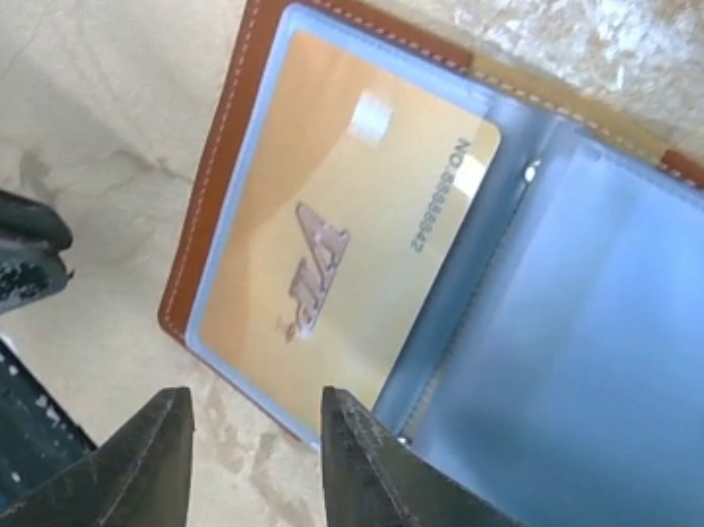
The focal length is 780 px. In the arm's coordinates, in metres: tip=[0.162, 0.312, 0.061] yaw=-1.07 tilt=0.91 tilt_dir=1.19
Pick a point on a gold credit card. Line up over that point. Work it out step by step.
Gold credit card: pixel (358, 172)
Going straight down, the gripper lands at: (355, 363)
Error right in the image: about 0.001 m
Error up in the image: about 0.044 m
Image right, in the arm's axes = (cos(yaw), sin(yaw)) = (cos(-1.07), sin(-1.07)) = (0.480, -0.877)
Image up, in the arm's axes = (-sin(yaw), cos(yaw)) = (0.877, 0.480)
Move = error right * image right + error up * image up = 0.001 * (0.480, -0.877) + 0.044 * (0.877, 0.480) = (0.039, 0.020) m
Target = tip + move = (0.162, 0.312) + (0.039, 0.020) = (0.201, 0.332) m
Distance to move = sqrt(0.039^2 + 0.020^2) = 0.044 m
Lined up already (within 0.02 m)? 0.044 >= 0.02, so no
